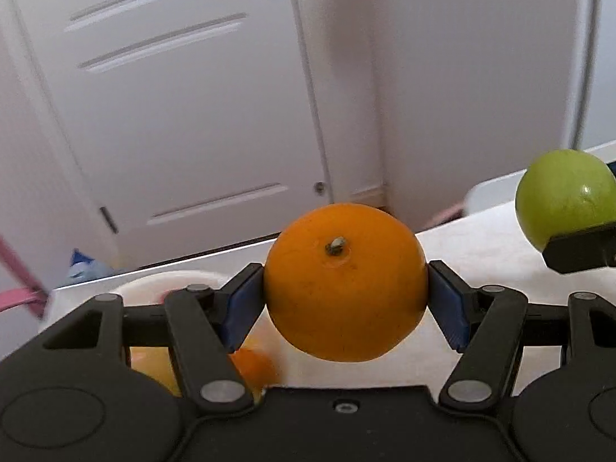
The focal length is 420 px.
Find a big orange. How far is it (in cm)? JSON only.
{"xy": [347, 271], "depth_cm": 12.5}
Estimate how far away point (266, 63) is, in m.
1.109
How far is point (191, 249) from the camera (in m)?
1.399
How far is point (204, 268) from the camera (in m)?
0.313
